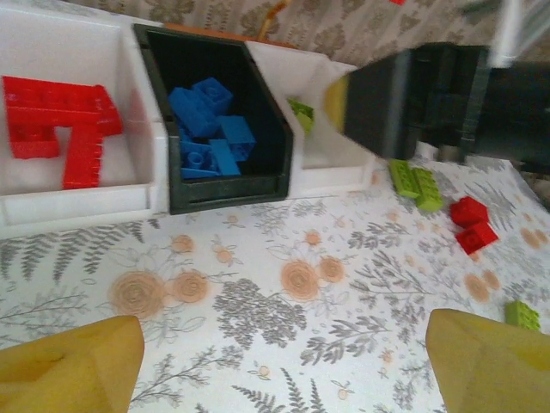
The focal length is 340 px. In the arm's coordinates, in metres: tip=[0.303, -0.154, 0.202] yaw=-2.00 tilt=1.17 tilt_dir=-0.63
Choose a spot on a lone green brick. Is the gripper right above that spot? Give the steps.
Lone green brick: at (522, 313)
Going straight down, the gripper lands: below the picture
Error right in the picture ≈ 0.398 m
Error up in the picture ≈ 0.118 m
Picture right, in the arm's axes = (cos(yaw), sin(yaw)) = (cos(-2.00), sin(-2.00)) = (-0.416, -0.909)
Picture up, in the arm's axes = (-sin(yaw), cos(yaw)) = (0.909, -0.416)
Move = error right × picture right + error up × picture up = 0.398 × (-0.416, -0.909) + 0.118 × (0.909, -0.416) = (-0.058, -0.411) m
Goal = tip + move = (0.303, -0.154) + (-0.058, -0.411) = (0.245, -0.565) m
Distance to move = √((-0.058)² + (-0.411)²) = 0.415 m
Lined up (within 0.02 m)? 0.415 ≥ 0.02, so no
